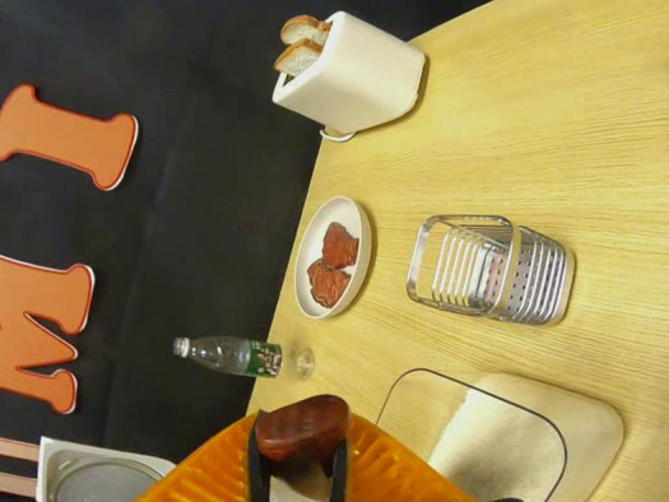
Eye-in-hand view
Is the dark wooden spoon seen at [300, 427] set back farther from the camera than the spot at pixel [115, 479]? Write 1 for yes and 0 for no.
0

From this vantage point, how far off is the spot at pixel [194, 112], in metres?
0.708

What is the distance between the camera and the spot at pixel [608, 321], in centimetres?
25.0

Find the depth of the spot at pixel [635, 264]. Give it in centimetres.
23.8

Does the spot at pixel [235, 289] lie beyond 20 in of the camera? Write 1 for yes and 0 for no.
1

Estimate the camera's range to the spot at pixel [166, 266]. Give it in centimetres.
72.9

